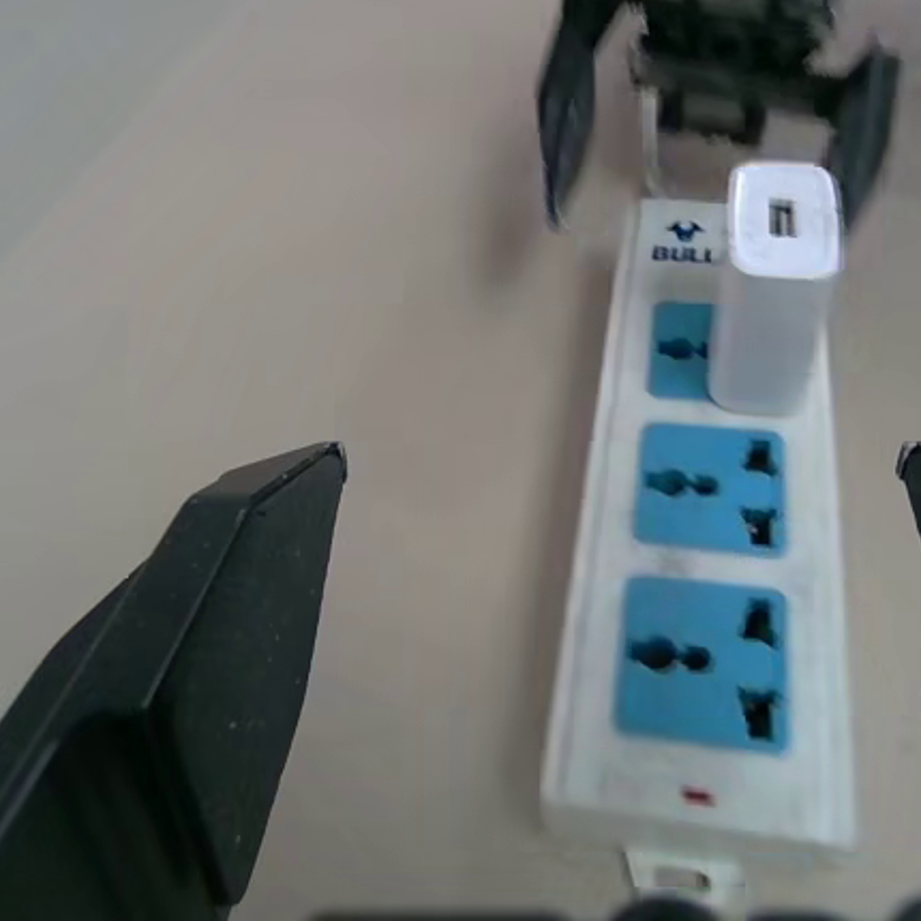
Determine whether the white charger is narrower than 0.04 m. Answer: Yes.
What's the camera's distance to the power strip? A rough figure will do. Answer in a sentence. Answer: The scene depth at the power strip is 0.18 m.
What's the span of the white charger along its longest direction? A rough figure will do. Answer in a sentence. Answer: At full length, the white charger measures close to 0.06 m.
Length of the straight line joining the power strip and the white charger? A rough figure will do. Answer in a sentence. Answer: distance from the power strip to the white charger is roughly 0.07 m
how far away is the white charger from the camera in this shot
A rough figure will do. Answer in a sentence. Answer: Measured from the camera, the white charger is 0.18 m away.
